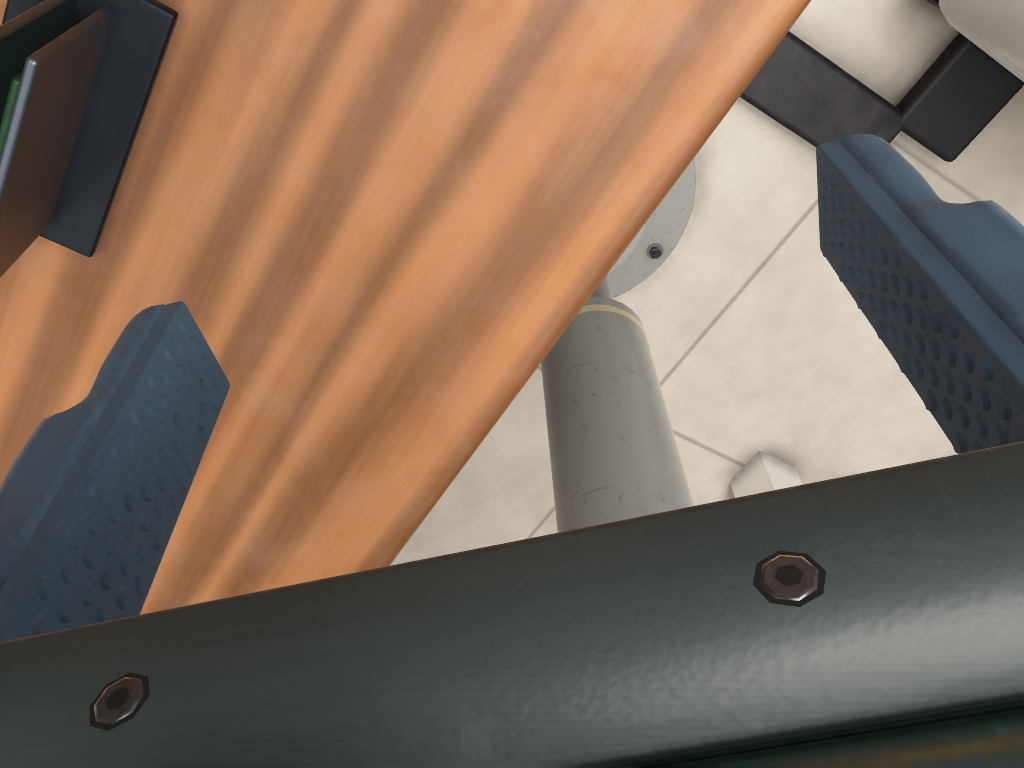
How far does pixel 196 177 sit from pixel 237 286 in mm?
68

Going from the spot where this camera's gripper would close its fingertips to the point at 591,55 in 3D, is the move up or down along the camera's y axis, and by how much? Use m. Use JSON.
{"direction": "up", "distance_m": 0.146}

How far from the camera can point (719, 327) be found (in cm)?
143.7

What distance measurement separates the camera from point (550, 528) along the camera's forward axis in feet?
5.60

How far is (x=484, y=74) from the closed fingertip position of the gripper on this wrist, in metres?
0.32

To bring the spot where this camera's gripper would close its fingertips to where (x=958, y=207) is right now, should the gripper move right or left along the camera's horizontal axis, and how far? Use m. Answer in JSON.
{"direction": "right", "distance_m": 0.061}

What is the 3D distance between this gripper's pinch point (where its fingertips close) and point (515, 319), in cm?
37.1

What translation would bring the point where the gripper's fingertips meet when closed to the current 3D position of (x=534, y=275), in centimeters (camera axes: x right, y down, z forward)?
(1.6, -4.5, 35.3)

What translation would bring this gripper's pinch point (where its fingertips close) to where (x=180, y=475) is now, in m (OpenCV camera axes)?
(-0.051, 0.034, -0.014)

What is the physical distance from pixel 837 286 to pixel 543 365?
730 millimetres

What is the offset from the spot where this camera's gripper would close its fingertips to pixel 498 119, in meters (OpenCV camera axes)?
(-0.005, -0.119, 0.298)

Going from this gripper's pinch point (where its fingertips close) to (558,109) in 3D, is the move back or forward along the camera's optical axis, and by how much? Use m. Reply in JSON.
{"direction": "forward", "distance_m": 0.295}

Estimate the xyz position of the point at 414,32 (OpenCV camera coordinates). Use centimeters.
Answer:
(-4.8, -17.3, 42.2)

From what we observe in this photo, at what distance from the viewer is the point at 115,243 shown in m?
0.48

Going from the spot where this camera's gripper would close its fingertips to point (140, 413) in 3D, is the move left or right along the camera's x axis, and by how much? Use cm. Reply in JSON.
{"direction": "left", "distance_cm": 5.4}

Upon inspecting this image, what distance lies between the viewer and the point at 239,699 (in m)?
0.06

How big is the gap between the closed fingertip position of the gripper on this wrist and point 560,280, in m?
0.36

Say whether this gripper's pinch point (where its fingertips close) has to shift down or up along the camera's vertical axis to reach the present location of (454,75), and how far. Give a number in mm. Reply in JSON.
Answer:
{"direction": "up", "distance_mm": 137}

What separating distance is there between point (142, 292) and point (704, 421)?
120.2cm

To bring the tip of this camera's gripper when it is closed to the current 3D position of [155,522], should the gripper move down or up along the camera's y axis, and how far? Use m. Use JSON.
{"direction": "down", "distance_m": 0.040}
